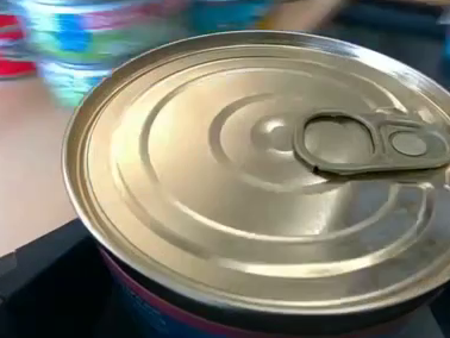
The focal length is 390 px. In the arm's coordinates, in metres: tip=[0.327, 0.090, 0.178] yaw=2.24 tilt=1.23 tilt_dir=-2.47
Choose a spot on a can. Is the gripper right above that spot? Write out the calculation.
Can: at (286, 177)
Going straight down, the gripper lands at: (265, 219)
Offset right in the picture ≈ 0.002 m
Offset up in the picture ≈ -0.018 m, after correcting for the viewing angle (in raw pixels, the point is above the landing spot)
Picture right, in the arm's axes = (cos(yaw), sin(yaw)) = (cos(2.24), sin(2.24)) = (-0.620, 0.784)
Picture up, in the arm's axes = (-sin(yaw), cos(yaw)) = (-0.784, -0.620)
Move = offset right × picture right + offset up × picture up = 0.002 × (-0.620, 0.784) + (-0.018) × (-0.784, -0.620) = (0.013, 0.013) m
Target = tip + move = (0.327, 0.090) + (0.013, 0.013) = (0.340, 0.103) m
Distance to move = √(0.013² + 0.013²) = 0.018 m
Lined up (within 0.02 m)? 0.018 < 0.02, so yes
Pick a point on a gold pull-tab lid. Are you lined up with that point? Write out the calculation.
Gold pull-tab lid: at (412, 146)
Going straight down, the gripper lands at: (265, 219)
Offset right in the picture ≈ 0.028 m
Offset up in the picture ≈ -0.011 m, after correcting for the viewing angle (in raw pixels, the point is above the landing spot)
Picture right, in the arm's axes = (cos(yaw), sin(yaw)) = (cos(2.24), sin(2.24)) = (-0.620, 0.784)
Picture up, in the arm's axes = (-sin(yaw), cos(yaw)) = (-0.784, -0.620)
Move = offset right × picture right + offset up × picture up = 0.028 × (-0.620, 0.784) + (-0.011) × (-0.784, -0.620) = (-0.009, 0.029) m
Target = tip + move = (0.327, 0.090) + (-0.009, 0.029) = (0.318, 0.119) m
Distance to move = √((-0.009)² + 0.029²) = 0.030 m
Lined up (within 0.02 m)? 0.030 ≥ 0.02, so no
